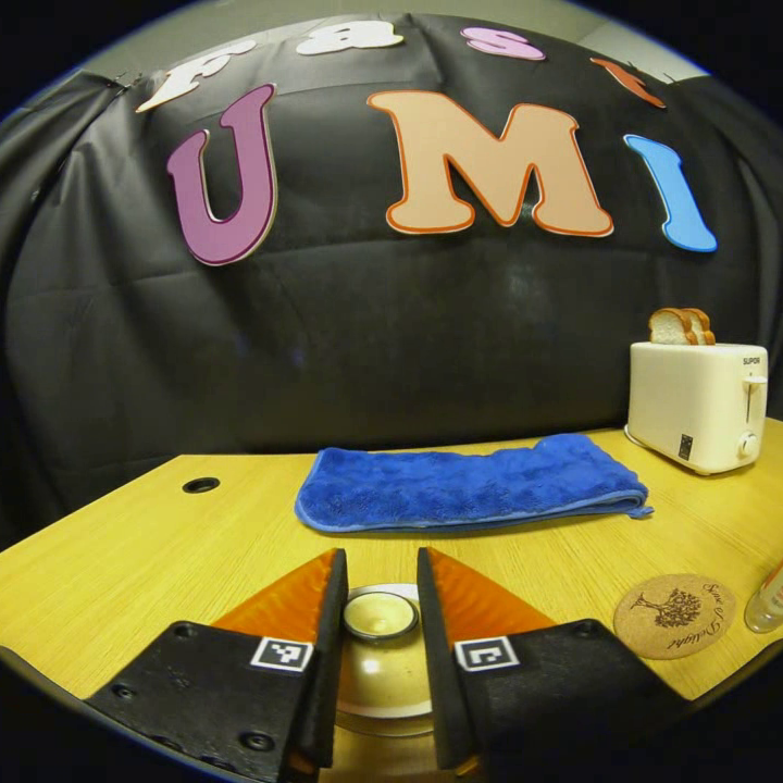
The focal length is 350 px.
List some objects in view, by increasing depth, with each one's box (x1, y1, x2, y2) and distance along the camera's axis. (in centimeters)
- blue towel: [295, 434, 652, 533], 29.1 cm
- bread slice: [648, 308, 698, 345], 34.0 cm
- colorful letter: [366, 90, 613, 237], 35.0 cm
- colorful letter: [166, 85, 276, 265], 41.9 cm

